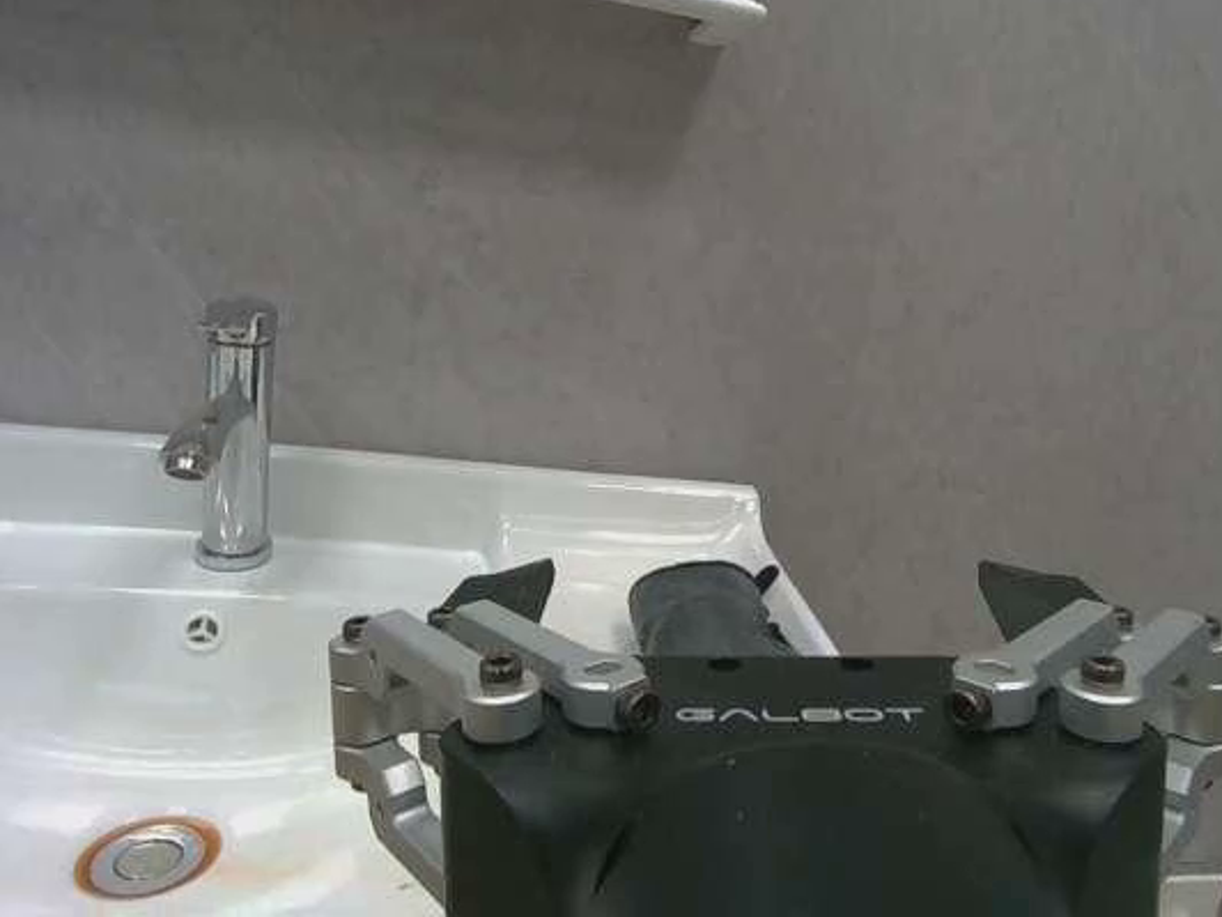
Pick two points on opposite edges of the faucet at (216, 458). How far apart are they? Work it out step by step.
Real span ≈ 19.7 cm
Opposite edges: (213, 568), (222, 299)
Span in the image = √((222 − 213)² + (568 − 299)²) = 269 px
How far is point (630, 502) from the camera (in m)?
0.754
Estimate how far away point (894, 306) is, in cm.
81.5
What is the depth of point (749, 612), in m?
0.583
